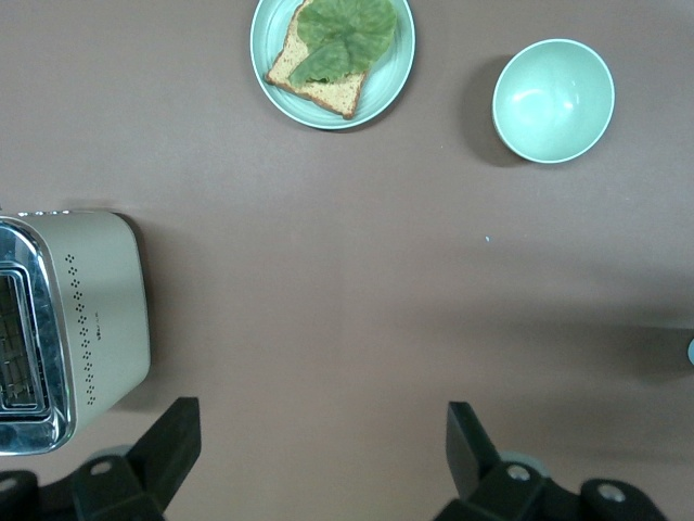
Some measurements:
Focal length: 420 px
[request] How far is the surface at (644, 432) located from the toaster seen at (65, 325) (millimetres)? A rough figure will do. Reply in plain English.
[reply] The distance is about 741 millimetres.
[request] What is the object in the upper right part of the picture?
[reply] An empty light green bowl.
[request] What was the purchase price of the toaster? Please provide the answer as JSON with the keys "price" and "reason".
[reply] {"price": null, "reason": "The purchase price cannot be determined from the photo."}
[request] Tell me how much more distant the surface at (209, 181) is than the toaster seen at (65, 325). Give it in millimetres. A rough figure will do. Reply in plain English.
[reply] 136 millimetres behind.
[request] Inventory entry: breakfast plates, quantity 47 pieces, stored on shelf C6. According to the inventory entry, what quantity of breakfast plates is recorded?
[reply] 47 pieces.
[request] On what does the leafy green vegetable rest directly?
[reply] On a slice of bread.
